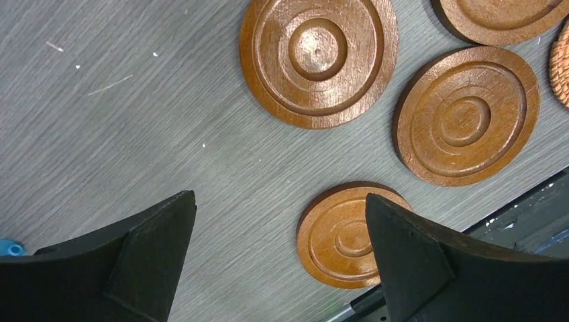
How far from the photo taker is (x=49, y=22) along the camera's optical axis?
192mm

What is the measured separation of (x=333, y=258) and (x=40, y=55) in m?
0.278

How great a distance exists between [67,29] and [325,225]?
0.240m

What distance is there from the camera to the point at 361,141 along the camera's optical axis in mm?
234

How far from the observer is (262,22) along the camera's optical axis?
0.189 metres

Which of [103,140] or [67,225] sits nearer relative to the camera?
[103,140]

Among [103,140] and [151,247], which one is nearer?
[151,247]

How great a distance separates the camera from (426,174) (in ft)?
0.775

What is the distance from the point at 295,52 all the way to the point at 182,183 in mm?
138

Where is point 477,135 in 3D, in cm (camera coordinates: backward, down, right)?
(-22.9, -2.2, 15.4)

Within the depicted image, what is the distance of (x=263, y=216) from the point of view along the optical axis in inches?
10.07

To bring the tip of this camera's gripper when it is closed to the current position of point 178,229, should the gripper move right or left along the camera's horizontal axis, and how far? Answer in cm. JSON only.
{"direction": "left", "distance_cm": 4.4}

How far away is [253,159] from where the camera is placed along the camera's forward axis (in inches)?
9.27

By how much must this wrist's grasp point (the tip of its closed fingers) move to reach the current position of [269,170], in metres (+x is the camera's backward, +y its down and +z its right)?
(-0.090, -0.012, -0.010)

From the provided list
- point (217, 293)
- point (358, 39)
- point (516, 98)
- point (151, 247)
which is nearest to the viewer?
point (151, 247)

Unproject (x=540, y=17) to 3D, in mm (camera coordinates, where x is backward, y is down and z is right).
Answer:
(-199, -100, 177)

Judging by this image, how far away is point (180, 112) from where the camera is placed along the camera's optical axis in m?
0.218

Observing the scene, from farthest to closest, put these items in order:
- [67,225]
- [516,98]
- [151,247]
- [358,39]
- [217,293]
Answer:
[217,293] > [67,225] > [516,98] > [358,39] > [151,247]

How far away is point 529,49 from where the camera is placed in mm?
212

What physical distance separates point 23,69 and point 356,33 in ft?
0.768

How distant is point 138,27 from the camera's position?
0.195 meters

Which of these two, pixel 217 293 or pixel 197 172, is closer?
pixel 197 172

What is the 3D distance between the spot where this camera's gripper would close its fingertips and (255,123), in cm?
9.1

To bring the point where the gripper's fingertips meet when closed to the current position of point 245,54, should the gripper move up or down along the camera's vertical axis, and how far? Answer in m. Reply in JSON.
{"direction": "up", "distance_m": 0.091}

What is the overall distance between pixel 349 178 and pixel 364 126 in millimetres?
45

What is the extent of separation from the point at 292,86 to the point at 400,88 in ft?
0.271

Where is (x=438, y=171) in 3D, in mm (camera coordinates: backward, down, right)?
(-237, 7, 127)
